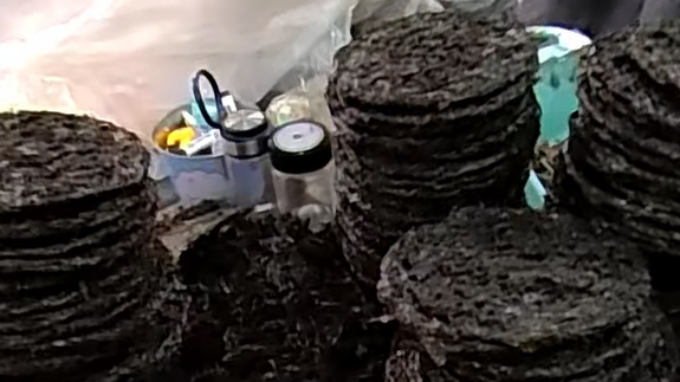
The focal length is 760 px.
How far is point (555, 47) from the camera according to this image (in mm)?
1090

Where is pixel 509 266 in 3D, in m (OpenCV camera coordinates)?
(0.139, 0.063, 0.626)

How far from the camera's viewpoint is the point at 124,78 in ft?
3.535

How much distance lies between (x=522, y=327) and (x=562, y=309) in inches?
1.48

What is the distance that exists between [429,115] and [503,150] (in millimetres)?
82

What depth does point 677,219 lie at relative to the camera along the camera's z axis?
2.128 feet

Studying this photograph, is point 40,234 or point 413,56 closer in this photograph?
point 40,234

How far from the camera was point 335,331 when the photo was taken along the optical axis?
788mm

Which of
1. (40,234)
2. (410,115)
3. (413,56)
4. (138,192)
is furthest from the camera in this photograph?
(413,56)

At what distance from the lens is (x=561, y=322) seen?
0.553 m

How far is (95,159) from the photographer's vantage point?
65.5 centimetres

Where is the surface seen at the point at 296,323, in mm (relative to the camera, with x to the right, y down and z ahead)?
(-48, 145, 816)

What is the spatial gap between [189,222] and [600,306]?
0.549 m

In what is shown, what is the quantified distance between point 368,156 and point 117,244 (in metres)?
0.255

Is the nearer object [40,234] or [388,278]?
[40,234]

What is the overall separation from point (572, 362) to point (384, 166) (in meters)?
0.264

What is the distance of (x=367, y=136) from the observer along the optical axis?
2.381 feet

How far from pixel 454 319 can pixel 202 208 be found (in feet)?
1.619

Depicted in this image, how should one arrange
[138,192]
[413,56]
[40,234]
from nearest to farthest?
1. [40,234]
2. [138,192]
3. [413,56]

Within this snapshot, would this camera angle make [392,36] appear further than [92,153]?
Yes

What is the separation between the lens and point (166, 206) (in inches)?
44.69

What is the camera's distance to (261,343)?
2.697ft

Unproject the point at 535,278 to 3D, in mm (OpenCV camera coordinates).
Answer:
(157, 71, 608)
